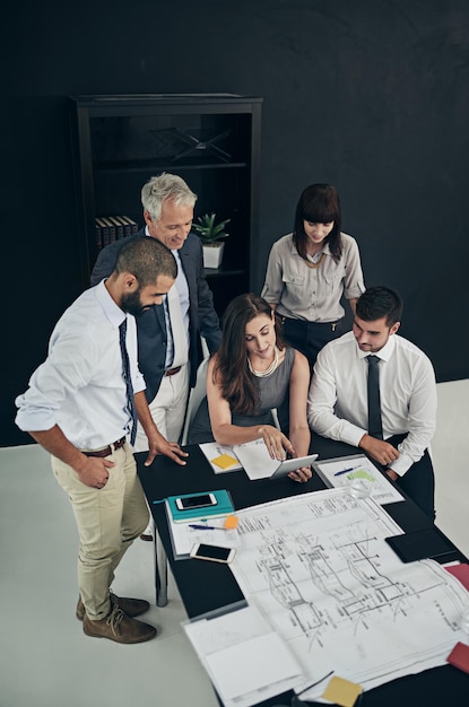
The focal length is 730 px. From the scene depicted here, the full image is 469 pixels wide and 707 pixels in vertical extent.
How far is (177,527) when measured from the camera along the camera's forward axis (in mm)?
2400

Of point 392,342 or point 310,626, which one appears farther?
point 392,342

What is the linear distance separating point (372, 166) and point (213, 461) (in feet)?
8.81

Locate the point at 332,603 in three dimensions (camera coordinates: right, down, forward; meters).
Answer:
(0.28, 0.71, 2.07)

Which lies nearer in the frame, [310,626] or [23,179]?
[310,626]

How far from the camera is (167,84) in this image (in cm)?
410

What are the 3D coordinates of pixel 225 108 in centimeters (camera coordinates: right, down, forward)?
(-5, -128, 379)

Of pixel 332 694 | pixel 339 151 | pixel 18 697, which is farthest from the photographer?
pixel 339 151

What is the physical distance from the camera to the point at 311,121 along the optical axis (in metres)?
4.46

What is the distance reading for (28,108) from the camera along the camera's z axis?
3.92m

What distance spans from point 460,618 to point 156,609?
158cm

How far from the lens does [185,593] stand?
2129 millimetres

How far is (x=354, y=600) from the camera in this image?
2082 mm

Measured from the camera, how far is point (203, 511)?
8.07ft

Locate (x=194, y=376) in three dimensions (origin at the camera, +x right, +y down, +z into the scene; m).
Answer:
(-0.20, 0.12, 3.63)

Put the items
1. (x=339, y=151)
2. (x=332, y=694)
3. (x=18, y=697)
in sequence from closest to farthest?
(x=332, y=694)
(x=18, y=697)
(x=339, y=151)

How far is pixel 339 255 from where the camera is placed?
3801 mm

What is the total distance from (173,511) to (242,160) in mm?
2290

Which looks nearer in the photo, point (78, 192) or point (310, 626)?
point (310, 626)

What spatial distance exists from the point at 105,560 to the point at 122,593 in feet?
1.89

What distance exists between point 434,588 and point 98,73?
3.17m

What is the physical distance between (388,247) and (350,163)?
66 centimetres

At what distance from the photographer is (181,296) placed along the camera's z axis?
348cm
